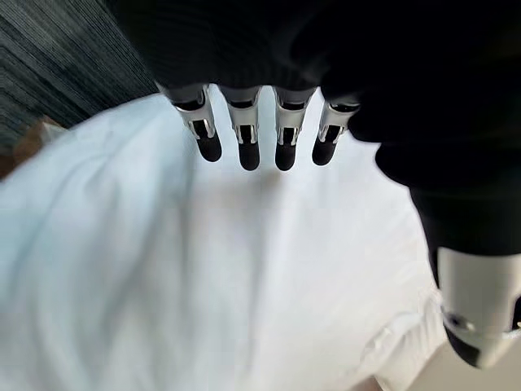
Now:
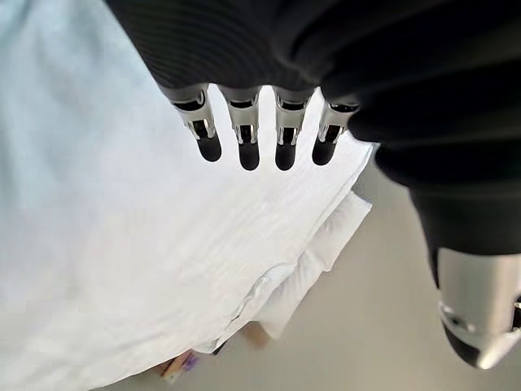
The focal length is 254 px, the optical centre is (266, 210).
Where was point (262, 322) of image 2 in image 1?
[379, 381]
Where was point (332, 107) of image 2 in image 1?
on the gripper
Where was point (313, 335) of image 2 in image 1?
out of view
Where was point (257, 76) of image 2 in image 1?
on the gripper
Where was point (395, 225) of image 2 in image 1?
out of view
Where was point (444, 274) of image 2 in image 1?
on the gripper
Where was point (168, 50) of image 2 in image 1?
on the gripper
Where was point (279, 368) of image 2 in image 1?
out of view
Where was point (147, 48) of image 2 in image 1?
on the gripper
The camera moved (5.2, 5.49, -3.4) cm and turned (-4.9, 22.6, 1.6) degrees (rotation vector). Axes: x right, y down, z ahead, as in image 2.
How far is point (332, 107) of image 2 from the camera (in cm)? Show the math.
Match in image 1: it moves with the camera, so can't triangulate
Depth ≈ 12.3 cm
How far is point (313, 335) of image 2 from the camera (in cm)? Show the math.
Match in image 1: out of view, so can't triangulate
Depth ≈ 127.4 cm
